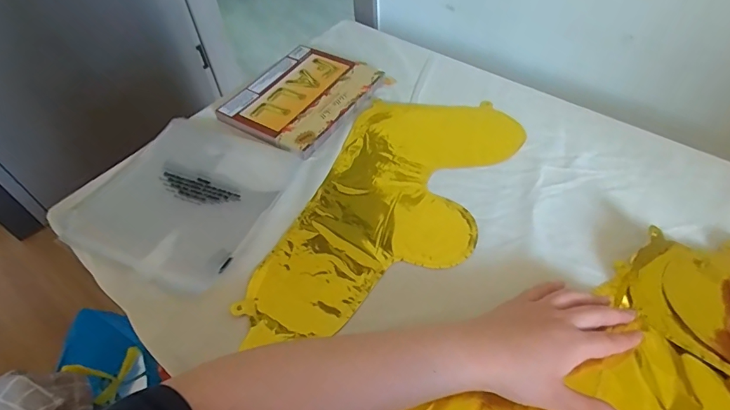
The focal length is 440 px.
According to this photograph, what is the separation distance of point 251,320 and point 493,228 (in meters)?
0.276

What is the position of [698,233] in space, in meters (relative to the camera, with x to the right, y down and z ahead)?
(0.355, 0.031, 0.466)

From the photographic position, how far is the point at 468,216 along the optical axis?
492mm

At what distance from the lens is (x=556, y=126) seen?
0.596 meters

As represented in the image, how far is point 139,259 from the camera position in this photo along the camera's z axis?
48.2 centimetres

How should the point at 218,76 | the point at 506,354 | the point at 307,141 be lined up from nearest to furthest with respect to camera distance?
the point at 506,354 < the point at 307,141 < the point at 218,76

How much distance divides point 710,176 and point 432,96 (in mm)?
356

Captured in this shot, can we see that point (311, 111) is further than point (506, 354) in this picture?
Yes

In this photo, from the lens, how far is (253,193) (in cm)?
53.3

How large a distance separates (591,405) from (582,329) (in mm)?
60

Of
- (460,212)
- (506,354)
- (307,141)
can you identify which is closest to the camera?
(506,354)

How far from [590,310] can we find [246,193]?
0.390 m

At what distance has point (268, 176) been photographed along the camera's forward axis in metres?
0.547

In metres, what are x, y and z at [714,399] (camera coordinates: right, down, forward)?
(0.287, 0.160, 0.360)

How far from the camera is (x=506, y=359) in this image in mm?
351

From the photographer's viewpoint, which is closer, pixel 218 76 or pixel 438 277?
pixel 438 277

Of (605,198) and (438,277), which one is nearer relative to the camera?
(438,277)

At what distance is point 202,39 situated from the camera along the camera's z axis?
1815 mm

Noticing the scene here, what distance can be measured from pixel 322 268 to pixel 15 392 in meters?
0.672

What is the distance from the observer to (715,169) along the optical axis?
513 millimetres

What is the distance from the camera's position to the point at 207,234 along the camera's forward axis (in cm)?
49.4

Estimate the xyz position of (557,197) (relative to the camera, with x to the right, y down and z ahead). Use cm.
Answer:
(22.4, -0.9, 51.0)

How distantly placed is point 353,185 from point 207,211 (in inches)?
6.97
